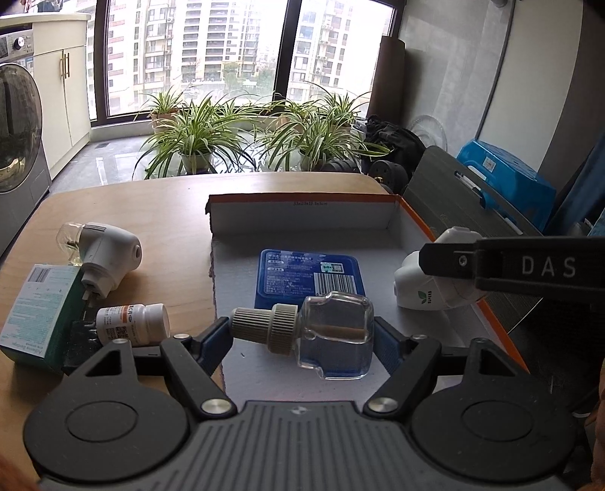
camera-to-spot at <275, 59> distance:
54.9 inches
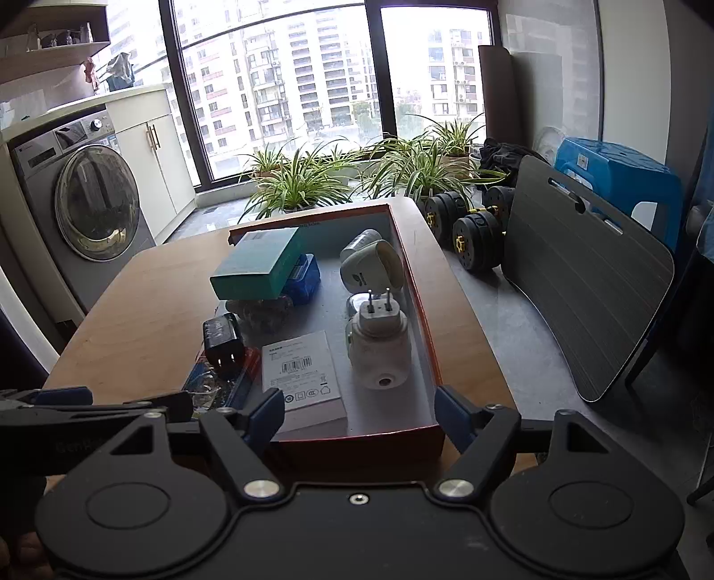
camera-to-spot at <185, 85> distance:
56.1 inches
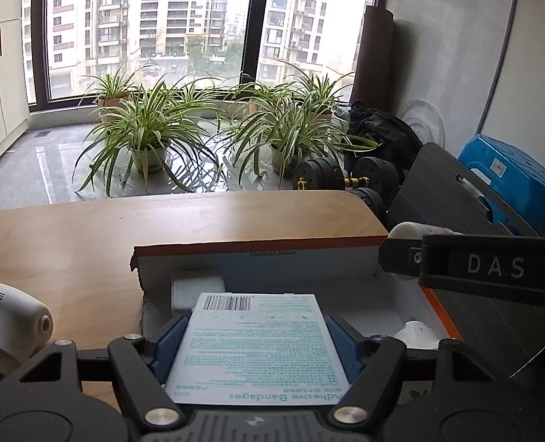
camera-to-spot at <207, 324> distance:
4.7 inches
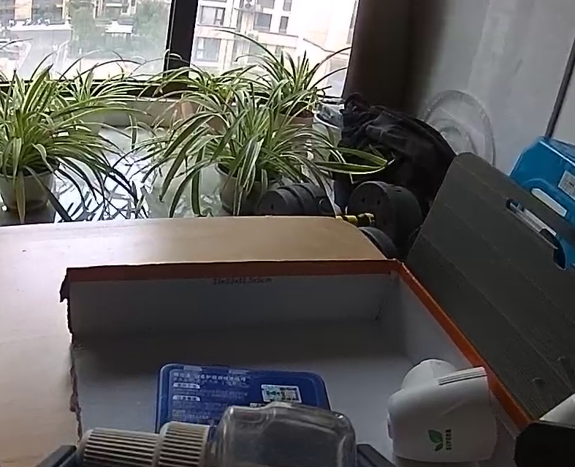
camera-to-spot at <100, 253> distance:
15.4 inches
